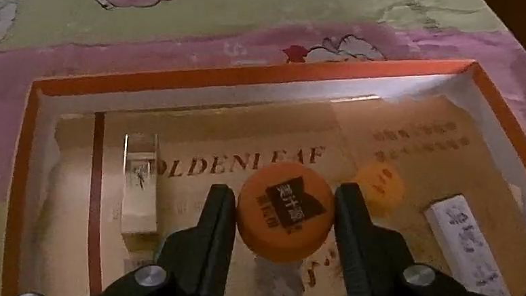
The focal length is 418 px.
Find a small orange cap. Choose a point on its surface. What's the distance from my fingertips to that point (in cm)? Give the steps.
Where the fingertips would meet: at (286, 197), depth ≈ 13.1 cm
Small orange cap: at (378, 188), depth ≈ 21.8 cm
Ahead = object depth - fingertip depth = 21.8 - 13.1 = 8.7 cm
Right of the fingertips ≈ 5.0 cm
Down from the fingertips ≈ 1.9 cm
Total distance = √(ahead² + right² + down²) = √(8.7² + 5.0² + 1.9²) = 10.2 cm
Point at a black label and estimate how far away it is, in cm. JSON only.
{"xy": [284, 211], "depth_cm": 11.5}
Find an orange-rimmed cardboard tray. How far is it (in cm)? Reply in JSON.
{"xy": [251, 77], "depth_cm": 24.9}
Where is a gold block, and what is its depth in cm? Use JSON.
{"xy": [140, 191], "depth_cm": 18.8}
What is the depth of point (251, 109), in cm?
26.2
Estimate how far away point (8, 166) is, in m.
0.203
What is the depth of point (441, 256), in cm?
20.7
